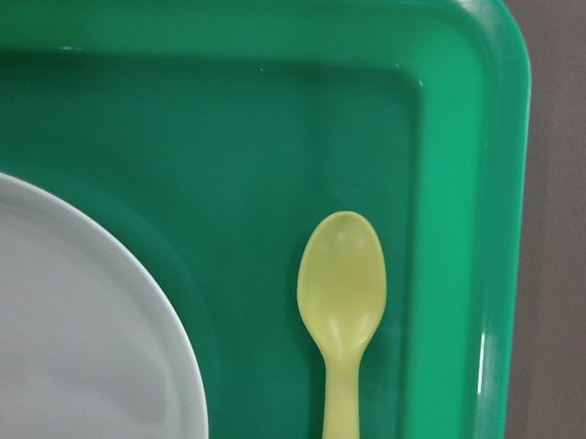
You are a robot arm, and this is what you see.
For this image, determine the depth of the spot at pixel column 218, row 135.
[A] 0.263m
[B] 0.437m
[C] 0.159m
Answer:
[C]
From the camera, how far is the spot at pixel column 200, row 156?
[A] 0.096m
[B] 0.159m
Answer:
[B]
Compared with the spot at pixel column 489, row 299, is the spot at pixel column 385, row 204 farther from the camera?
[A] Yes
[B] No
Answer:
[A]
Determine the distance from the spot at pixel column 385, row 204 to the spot at pixel column 489, row 299.
[A] 0.050m
[B] 0.112m
[C] 0.075m
Answer:
[A]
what depth is the spot at pixel column 423, row 406 at
[A] 0.355m
[B] 0.752m
[C] 1.590m
[D] 0.168m
Answer:
[D]
From this vantage point, how far off is the spot at pixel column 400, row 365?
[A] 0.171m
[B] 0.269m
Answer:
[A]
